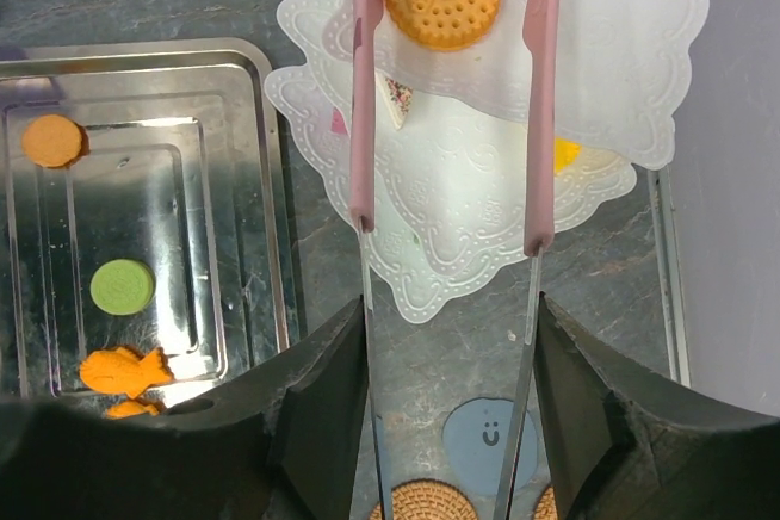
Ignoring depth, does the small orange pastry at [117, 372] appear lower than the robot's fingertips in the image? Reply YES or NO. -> YES
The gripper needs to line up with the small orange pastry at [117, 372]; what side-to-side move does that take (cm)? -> 26.5 cm left
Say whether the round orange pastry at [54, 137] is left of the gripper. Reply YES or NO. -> YES
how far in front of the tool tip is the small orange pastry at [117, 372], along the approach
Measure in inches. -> ~3.8 in
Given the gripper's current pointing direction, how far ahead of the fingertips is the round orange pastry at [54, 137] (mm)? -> ~252 mm
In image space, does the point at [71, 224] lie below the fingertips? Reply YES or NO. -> NO
